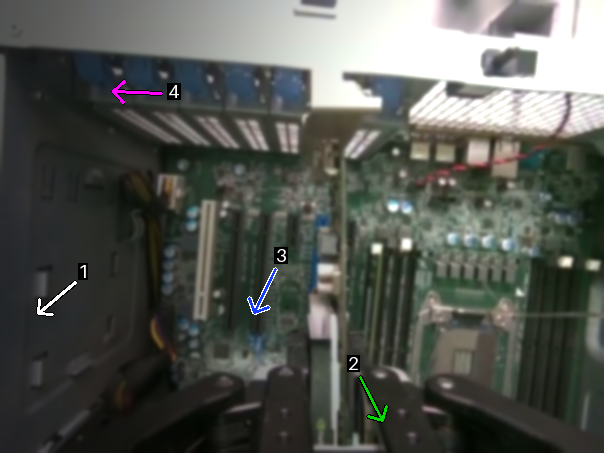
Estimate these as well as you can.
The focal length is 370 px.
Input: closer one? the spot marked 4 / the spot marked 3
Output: spot marked 4
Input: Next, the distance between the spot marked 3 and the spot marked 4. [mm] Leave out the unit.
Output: 169
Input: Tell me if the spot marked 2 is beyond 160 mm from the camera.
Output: No
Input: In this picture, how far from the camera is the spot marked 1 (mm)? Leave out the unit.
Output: 156
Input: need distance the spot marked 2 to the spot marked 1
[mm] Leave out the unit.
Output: 150
